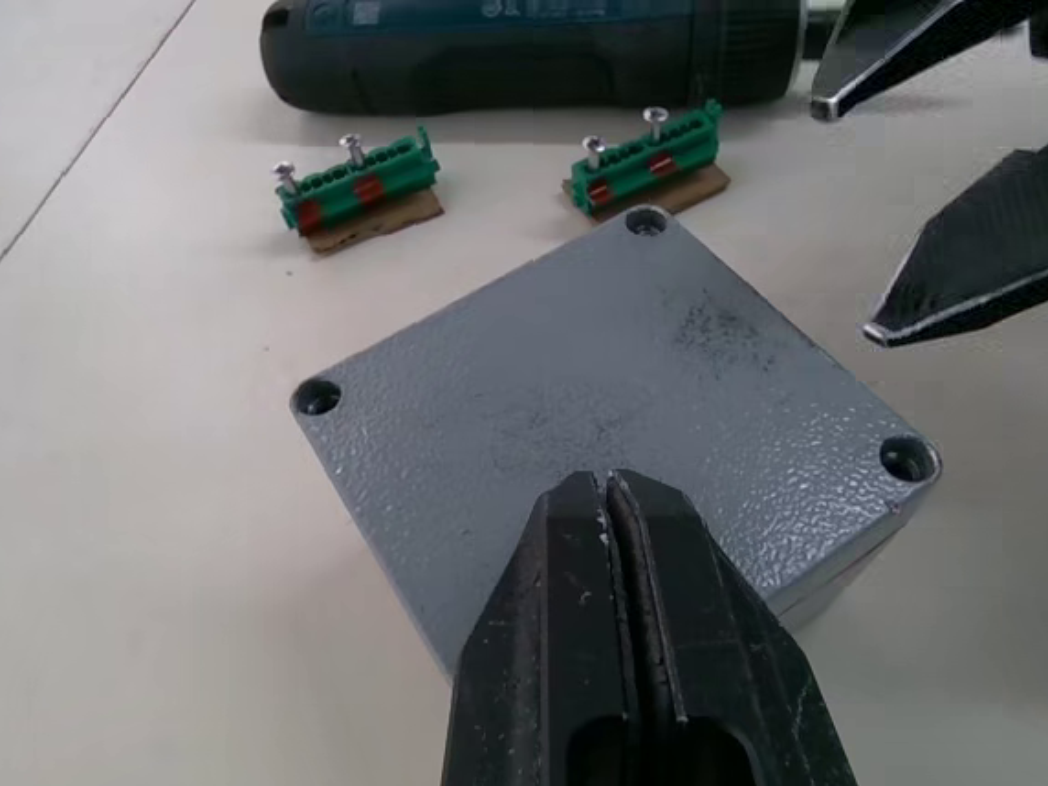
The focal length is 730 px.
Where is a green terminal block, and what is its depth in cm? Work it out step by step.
Pixel: (682, 145)
Edges: (569, 182), (716, 120)
Size in pixels = √((716 − 569)² + (182 − 120)²) = 160 px
True size ≈ 4.4 cm
Distance = focal length × true size ÷ size in pixels = 730 × 4.4 ÷ 160 = 20.1 cm
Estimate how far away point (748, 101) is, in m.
0.22
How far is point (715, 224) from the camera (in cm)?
20.7
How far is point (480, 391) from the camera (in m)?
0.12
